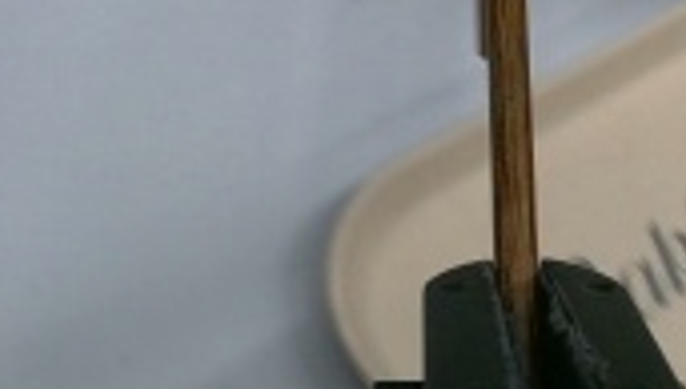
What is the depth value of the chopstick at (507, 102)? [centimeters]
10.8 cm.
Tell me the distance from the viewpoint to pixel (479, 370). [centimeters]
7.7 cm.
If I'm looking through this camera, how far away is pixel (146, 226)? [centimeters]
19.5 cm.
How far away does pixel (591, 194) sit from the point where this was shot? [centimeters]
20.4 cm.
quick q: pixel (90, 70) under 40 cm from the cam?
Yes.
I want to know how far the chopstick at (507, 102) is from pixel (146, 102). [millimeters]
124 mm.
